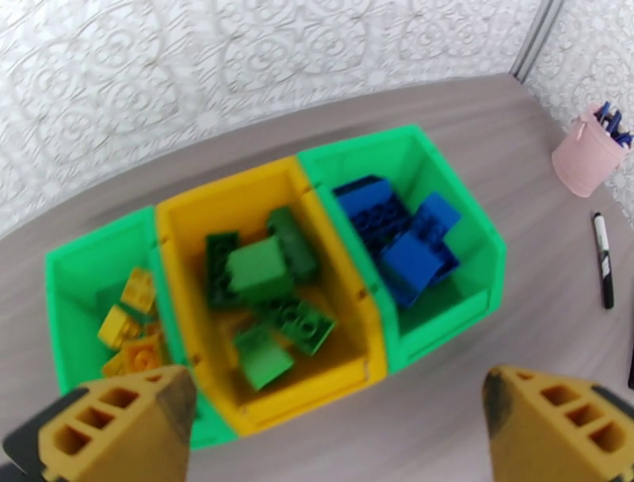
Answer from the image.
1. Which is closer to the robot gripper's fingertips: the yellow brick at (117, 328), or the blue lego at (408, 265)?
the blue lego
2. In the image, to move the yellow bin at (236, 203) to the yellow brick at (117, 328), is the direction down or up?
down
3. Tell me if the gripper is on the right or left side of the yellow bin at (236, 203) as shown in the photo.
right
